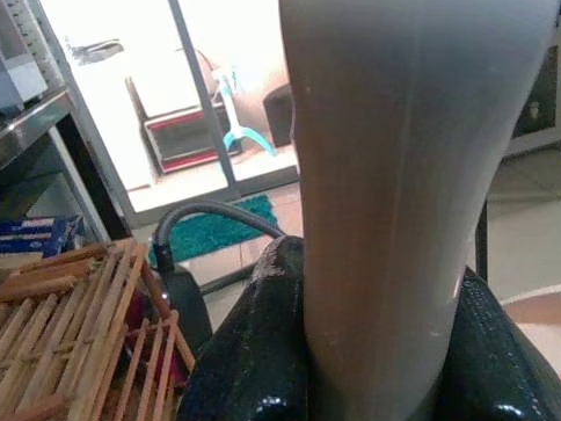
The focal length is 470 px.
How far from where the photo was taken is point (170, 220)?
1129 mm

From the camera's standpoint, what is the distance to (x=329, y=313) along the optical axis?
5.7 cm

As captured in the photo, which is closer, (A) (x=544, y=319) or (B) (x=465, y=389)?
(B) (x=465, y=389)

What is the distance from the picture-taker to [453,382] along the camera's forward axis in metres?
0.058

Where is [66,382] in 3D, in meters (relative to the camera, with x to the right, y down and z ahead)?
(-0.272, 0.219, 0.620)

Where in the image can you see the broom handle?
(408,173)

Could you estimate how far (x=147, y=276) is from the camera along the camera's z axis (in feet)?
3.119

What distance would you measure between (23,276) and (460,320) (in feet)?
3.105

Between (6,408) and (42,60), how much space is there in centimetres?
113.8

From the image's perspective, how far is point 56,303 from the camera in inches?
32.95

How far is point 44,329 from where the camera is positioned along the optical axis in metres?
0.768

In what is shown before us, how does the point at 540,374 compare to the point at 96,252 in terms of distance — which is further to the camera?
the point at 96,252

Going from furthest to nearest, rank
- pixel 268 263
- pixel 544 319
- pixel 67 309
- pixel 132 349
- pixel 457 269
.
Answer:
pixel 132 349, pixel 67 309, pixel 544 319, pixel 268 263, pixel 457 269

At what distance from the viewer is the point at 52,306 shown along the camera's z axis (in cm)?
81.6

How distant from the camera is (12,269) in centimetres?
97.5

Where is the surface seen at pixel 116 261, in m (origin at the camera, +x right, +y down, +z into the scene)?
(-0.302, 0.095, 0.900)

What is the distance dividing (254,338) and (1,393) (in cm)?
71.3

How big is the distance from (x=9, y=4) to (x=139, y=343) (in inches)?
38.58
